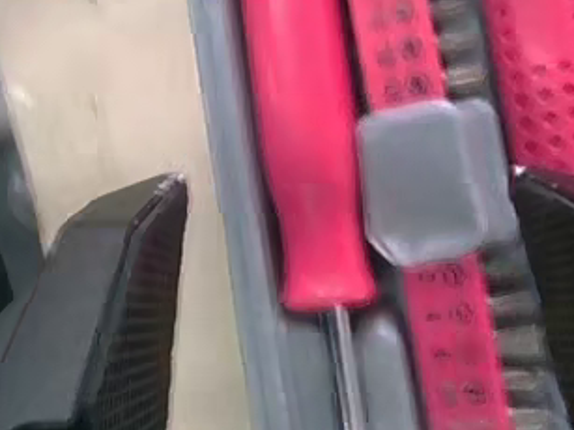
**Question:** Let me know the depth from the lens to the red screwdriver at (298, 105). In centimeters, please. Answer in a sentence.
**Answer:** The red screwdriver at (298, 105) sits 15.6 cm from the camera.

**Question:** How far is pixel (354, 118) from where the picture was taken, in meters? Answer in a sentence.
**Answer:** From where the picture was taken, pixel (354, 118) is about 0.157 m away.

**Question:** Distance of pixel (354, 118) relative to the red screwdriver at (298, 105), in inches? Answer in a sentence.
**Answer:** The segment joining the red screwdriver at (298, 105) and pixel (354, 118) has a length of 0.5 in.

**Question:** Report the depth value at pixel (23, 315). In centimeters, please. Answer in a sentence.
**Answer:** The range from the camera to pixel (23, 315) is 6.9 cm.

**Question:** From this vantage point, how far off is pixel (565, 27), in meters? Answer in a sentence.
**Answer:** The estimated depth of pixel (565, 27) from the camera is 0.142 m.

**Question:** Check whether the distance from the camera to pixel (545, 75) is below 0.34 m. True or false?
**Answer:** true

